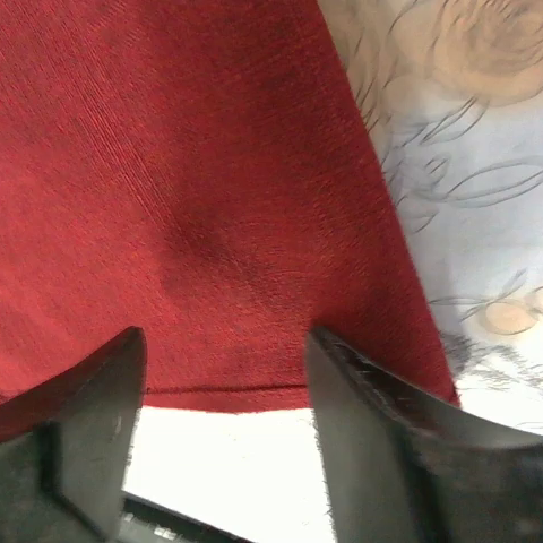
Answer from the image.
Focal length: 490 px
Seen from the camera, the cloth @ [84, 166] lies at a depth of 14.7 cm.
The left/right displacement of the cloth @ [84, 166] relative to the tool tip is 4.2 cm to the left.
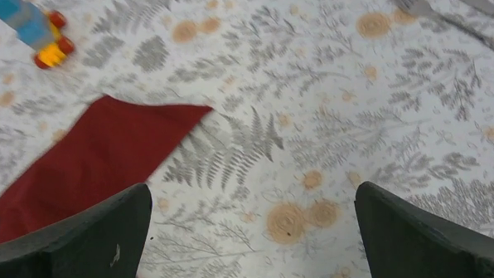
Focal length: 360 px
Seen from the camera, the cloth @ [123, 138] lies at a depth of 46.6 cm.
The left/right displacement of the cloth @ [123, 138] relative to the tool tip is 17.1 cm to the left.
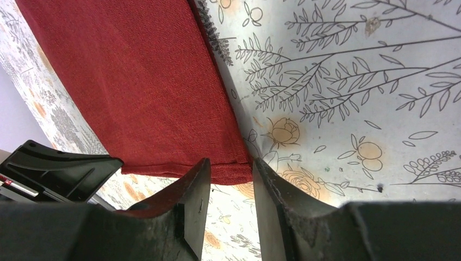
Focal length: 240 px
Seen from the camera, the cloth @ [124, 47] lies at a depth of 19.0 cm.
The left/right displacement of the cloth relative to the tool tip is 8.8 cm to the left.
